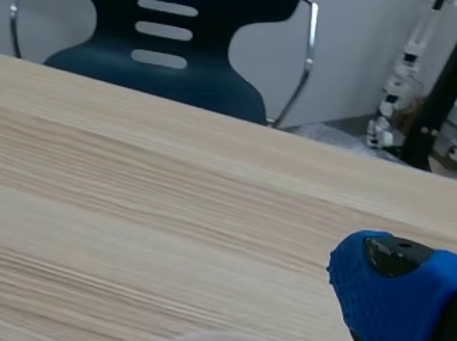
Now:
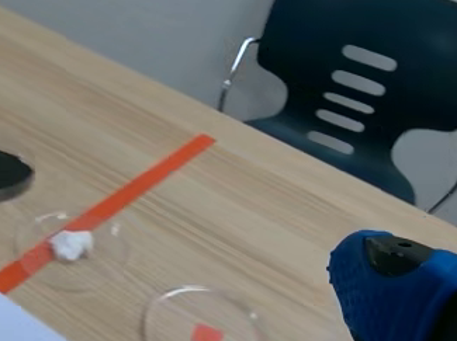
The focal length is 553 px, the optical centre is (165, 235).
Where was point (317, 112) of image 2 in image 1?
[136, 26]
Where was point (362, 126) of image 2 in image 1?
[189, 34]
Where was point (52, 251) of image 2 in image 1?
out of view
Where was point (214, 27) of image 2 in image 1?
out of view
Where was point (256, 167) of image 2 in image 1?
[17, 117]
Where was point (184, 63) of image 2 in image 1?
out of view
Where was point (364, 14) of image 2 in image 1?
out of view
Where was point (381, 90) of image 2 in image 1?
out of view
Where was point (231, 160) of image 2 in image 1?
out of view
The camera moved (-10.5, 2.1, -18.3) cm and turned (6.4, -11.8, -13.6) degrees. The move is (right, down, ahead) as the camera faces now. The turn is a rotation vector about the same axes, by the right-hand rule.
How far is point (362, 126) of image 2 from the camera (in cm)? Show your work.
Match in image 1: (189, 34)
Lens distortion: small
Corrected for the turn = (189, 34) rotated by (-6.4, 11.8, 13.6) degrees = (342, 120)
Parallax in x = 342 - 362 = -20 px
Pixels from centre = 342 - 165 = 177 px
Depth = (focal length * move right - pixels from centre * move ahead) / parallax = (553 * (-10.5) - 177 * (-18.3)) / (-20) = (-5806.5 - (-3239.1)) / (-20) = -2567.4 / (-20) = 128.4 cm
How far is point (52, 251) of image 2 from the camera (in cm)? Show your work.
Match in image 1: out of view, so can't triangulate
Depth by eye: about 44.6 cm
